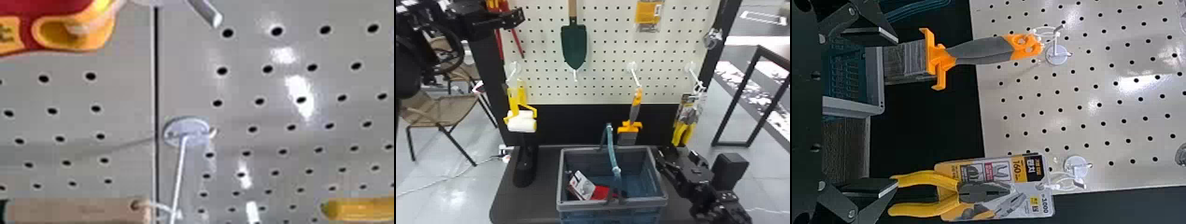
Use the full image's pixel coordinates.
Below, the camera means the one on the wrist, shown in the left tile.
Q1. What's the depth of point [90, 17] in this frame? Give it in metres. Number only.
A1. 0.104

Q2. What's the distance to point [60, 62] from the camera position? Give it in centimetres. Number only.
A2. 23.4

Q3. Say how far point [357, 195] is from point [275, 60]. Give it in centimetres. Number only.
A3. 19.8

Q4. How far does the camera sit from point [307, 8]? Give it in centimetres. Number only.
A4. 23.3

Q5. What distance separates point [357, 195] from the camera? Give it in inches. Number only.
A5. 15.4

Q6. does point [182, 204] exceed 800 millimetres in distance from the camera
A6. No

